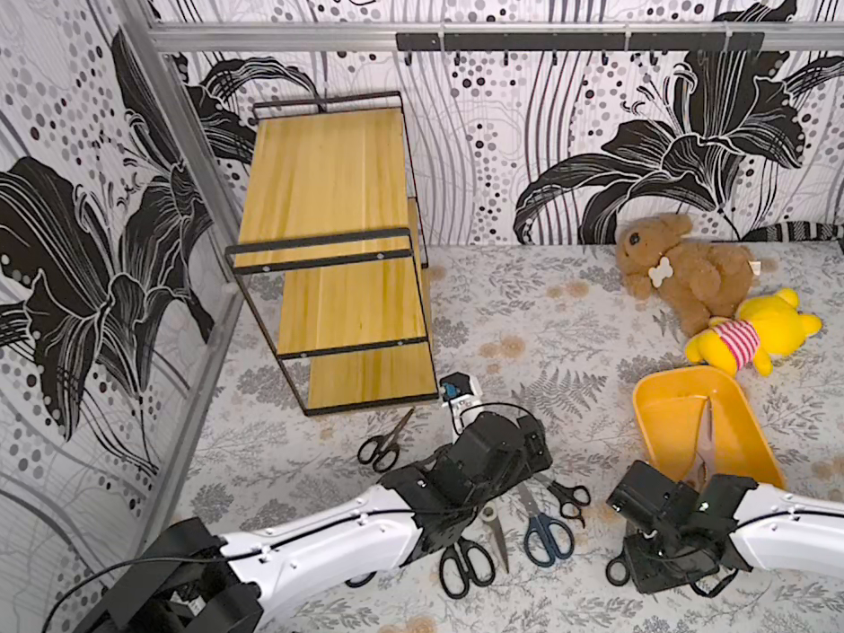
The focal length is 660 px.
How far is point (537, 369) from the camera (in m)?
1.068
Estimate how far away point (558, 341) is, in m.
1.102
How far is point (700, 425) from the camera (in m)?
0.985
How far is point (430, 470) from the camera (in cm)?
67.9
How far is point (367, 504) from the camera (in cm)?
58.1
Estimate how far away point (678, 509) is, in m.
0.678
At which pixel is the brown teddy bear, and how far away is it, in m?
(701, 284), 1.034 m
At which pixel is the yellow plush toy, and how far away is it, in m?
(760, 331), 1.030 m
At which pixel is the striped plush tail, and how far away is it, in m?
(778, 231), 1.238 m
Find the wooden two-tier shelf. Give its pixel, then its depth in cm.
(337, 280), 95.7 cm
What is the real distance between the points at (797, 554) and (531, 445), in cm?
26.4
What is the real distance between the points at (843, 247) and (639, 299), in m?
0.417
